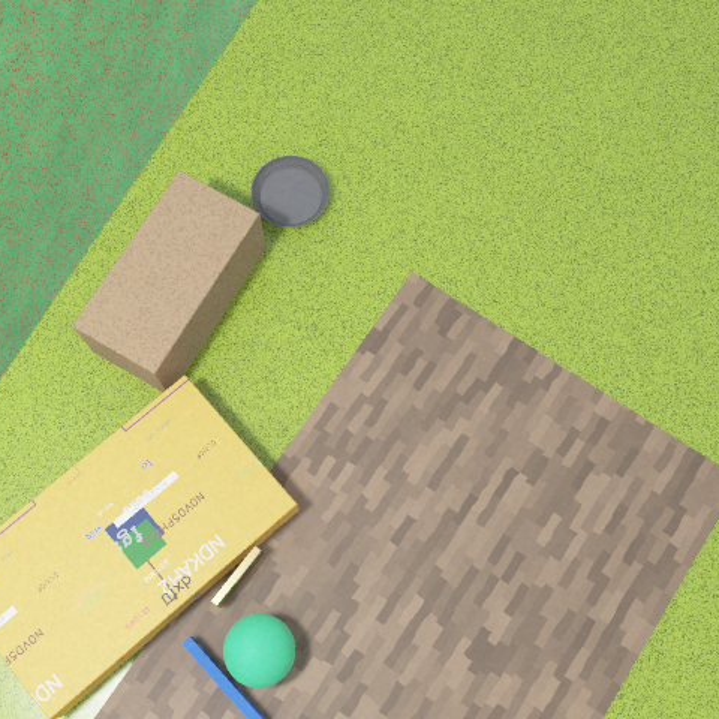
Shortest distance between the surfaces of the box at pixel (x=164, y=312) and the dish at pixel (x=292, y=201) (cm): 1.7
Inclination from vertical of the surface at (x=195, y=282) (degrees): 90
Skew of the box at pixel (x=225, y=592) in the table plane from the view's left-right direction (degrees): 52
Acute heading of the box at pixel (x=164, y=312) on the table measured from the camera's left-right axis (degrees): 60
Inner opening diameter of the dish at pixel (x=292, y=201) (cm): 6.8
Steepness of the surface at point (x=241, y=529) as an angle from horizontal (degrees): 0
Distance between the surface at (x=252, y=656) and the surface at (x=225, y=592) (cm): 5.9
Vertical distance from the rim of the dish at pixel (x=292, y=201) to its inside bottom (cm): 1.0
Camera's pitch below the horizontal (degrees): 74
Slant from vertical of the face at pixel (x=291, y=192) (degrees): 90
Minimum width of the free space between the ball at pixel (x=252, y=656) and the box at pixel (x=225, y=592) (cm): 1.9
